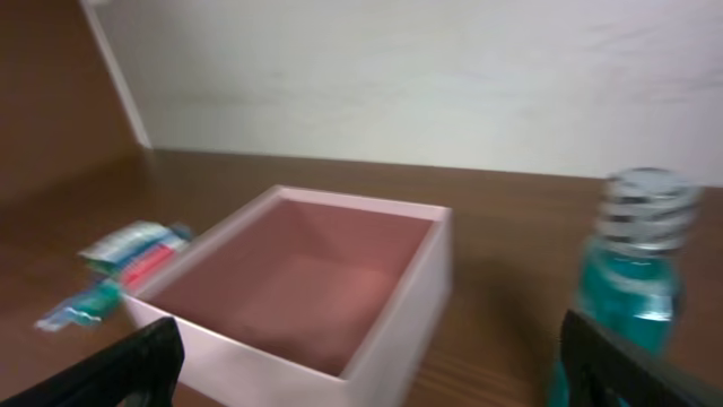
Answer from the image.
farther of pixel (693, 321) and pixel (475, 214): Pixel (475, 214)
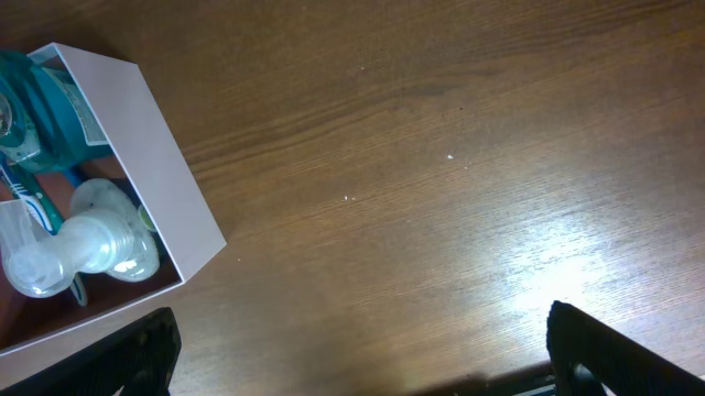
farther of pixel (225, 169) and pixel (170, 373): Pixel (225, 169)
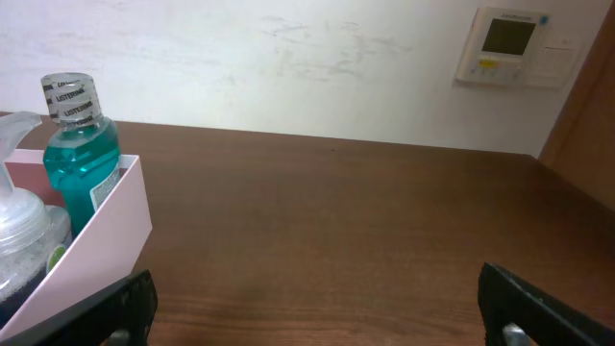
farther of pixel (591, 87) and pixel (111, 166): Pixel (591, 87)
